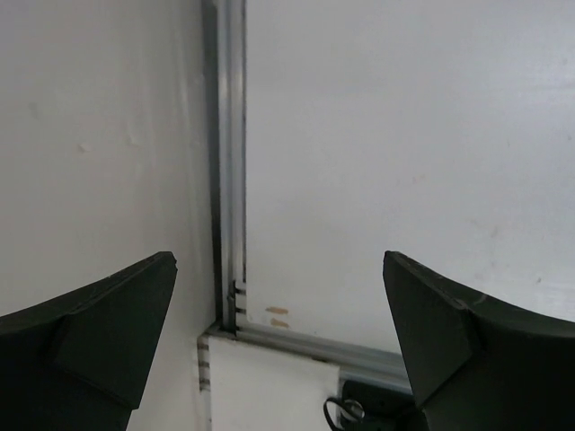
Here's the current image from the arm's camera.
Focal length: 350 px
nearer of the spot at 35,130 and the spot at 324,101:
spot at 35,130
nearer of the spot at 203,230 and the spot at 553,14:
spot at 553,14
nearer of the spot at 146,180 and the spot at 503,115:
spot at 503,115
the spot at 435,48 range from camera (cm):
34
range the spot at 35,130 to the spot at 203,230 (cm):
27
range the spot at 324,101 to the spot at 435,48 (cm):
12
